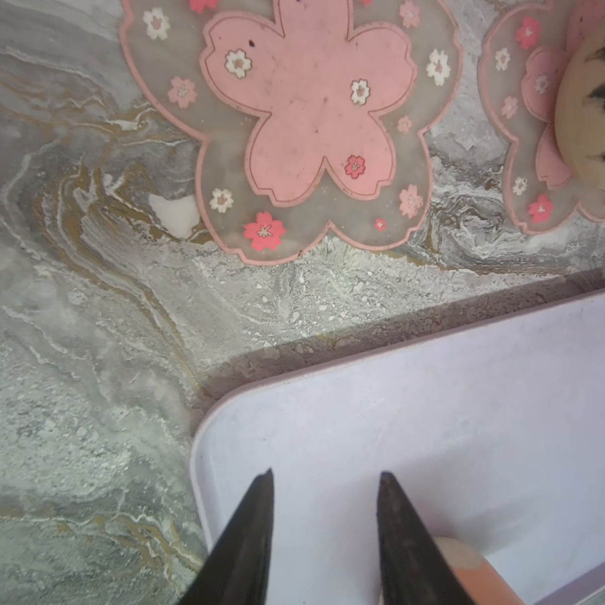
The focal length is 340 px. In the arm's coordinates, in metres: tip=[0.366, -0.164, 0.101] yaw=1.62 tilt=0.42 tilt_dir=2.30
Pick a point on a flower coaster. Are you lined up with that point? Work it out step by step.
Flower coaster: at (526, 105)
Where the gripper would land: (270, 375)
Offset right in the picture ≈ 0.155 m
Offset up in the picture ≈ 0.130 m
Picture right, in the arm's axes = (cos(yaw), sin(yaw)) = (cos(1.62), sin(1.62)) = (-0.049, 0.999)
Picture up, in the arm's axes = (-sin(yaw), cos(yaw)) = (-0.999, -0.049)
Move = offset right × picture right + offset up × picture up = 0.155 × (-0.049, 0.999) + 0.130 × (-0.999, -0.049) = (-0.137, 0.148) m
Goal = tip + move = (0.366, -0.164) + (-0.137, 0.148) = (0.229, -0.016) m
Length of the move = √((-0.137)² + 0.148²) = 0.202 m
Lined up (within 0.02 m)? 0.202 ≥ 0.02, so no
